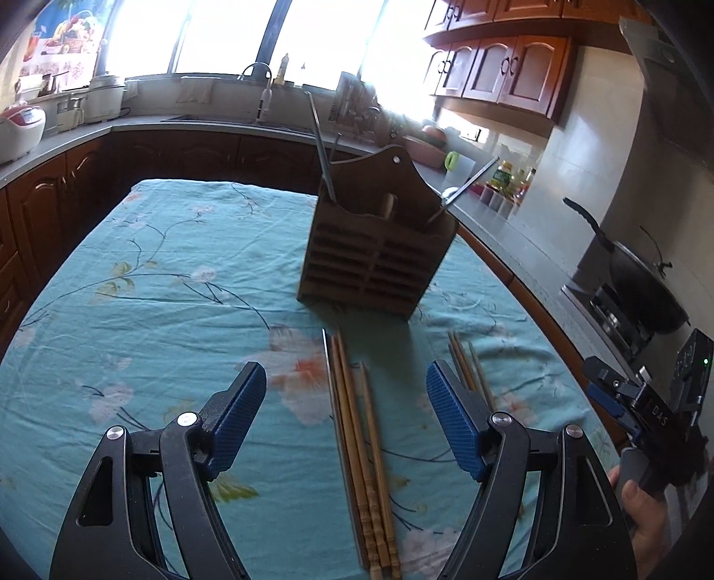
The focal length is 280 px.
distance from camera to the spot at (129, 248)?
28.2 centimeters
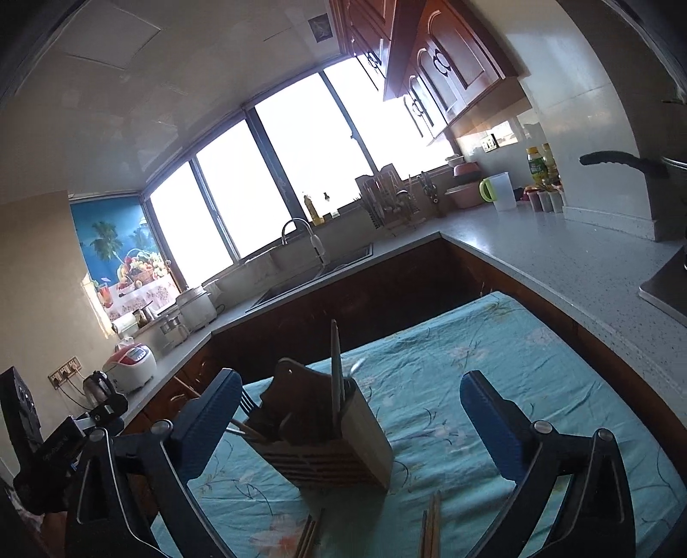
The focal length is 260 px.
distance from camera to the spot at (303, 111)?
166.6 centimeters
